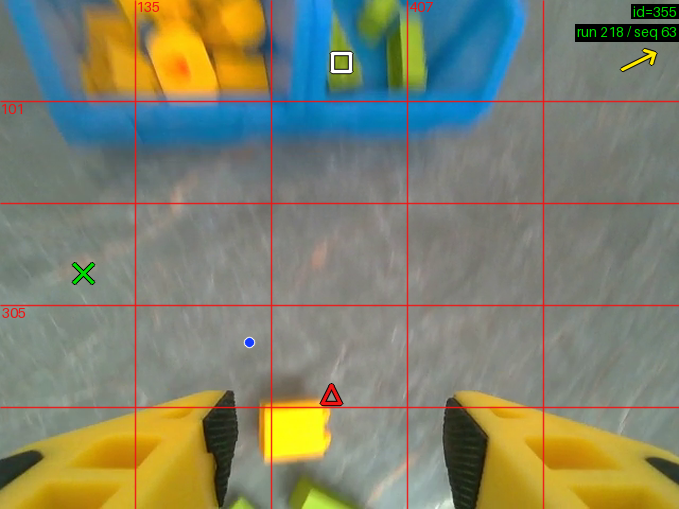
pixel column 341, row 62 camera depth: 34.1 cm.
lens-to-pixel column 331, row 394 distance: 30.6 cm.
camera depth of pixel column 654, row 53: 49.7 cm.
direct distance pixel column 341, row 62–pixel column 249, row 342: 23.5 cm.
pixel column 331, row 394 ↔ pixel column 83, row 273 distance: 19.1 cm.
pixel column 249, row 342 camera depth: 29.8 cm.
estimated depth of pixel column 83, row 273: 27.8 cm.
